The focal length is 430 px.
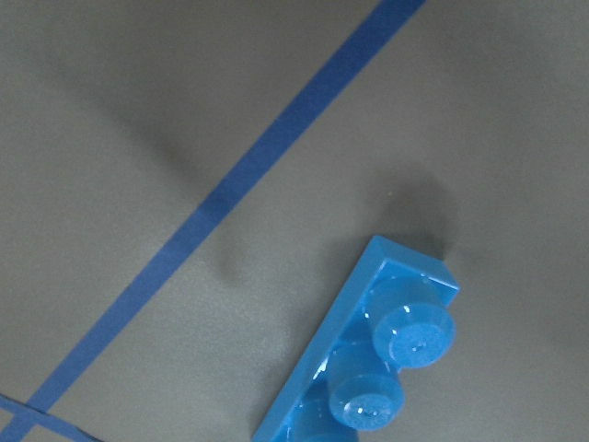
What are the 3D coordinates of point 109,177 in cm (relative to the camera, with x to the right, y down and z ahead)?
(-6.5, -1.6, 15.0)

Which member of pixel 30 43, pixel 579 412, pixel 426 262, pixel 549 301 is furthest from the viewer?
pixel 579 412

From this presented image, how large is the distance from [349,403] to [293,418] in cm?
3.7

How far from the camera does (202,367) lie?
0.632 ft

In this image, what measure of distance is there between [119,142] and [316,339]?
0.11 m

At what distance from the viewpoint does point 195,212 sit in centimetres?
15.8

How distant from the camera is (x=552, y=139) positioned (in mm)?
152

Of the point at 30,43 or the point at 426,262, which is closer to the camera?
the point at 30,43

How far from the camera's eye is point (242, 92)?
0.14 meters

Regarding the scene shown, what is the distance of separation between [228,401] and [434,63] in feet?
0.56

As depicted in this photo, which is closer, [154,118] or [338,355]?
[154,118]

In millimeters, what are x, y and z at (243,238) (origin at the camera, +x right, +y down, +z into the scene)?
(-20, 6, 164)

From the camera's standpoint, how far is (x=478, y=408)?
0.708 ft

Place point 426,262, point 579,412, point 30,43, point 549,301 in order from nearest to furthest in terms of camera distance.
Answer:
1. point 30,43
2. point 426,262
3. point 549,301
4. point 579,412

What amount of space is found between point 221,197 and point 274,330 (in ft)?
0.21

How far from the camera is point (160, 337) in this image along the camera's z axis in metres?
0.18

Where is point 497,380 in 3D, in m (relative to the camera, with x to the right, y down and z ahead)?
(0.098, 0.076, 0.207)

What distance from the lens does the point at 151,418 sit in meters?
0.21

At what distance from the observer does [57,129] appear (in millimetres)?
141

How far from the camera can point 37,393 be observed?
0.19 meters

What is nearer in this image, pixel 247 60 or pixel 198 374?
pixel 247 60

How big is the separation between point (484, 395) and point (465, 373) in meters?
0.02

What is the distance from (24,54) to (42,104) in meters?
0.01
